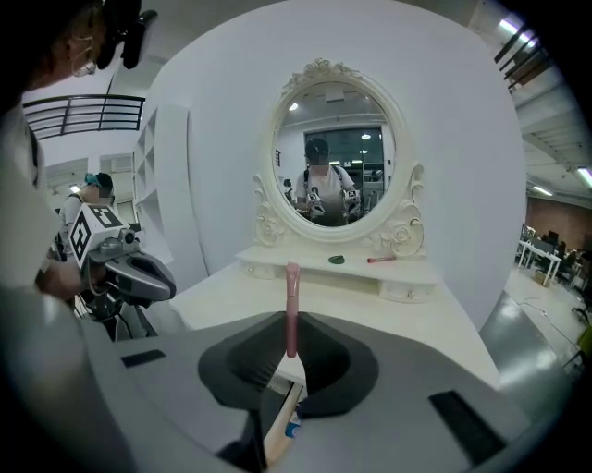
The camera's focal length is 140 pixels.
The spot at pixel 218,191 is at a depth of 76.3 cm.
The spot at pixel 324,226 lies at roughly 53.5 cm from the camera.
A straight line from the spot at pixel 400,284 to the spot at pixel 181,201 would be 128.7 cm long.
